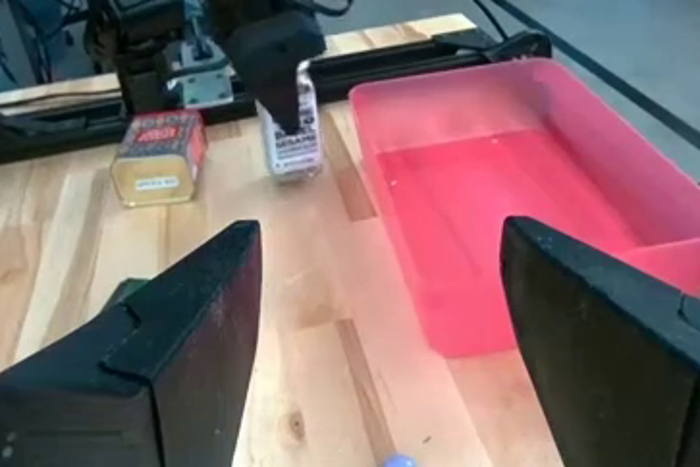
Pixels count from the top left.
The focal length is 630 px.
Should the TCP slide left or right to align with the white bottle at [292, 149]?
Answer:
Left.
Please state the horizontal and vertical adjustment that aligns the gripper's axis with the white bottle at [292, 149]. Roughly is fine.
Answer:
Left by 2 in, down by 5 in.
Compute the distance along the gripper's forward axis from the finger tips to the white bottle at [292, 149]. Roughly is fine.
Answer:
Roughly 16 in.
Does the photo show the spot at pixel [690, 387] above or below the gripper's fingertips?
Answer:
Below.
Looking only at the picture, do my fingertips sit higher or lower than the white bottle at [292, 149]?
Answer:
Lower.
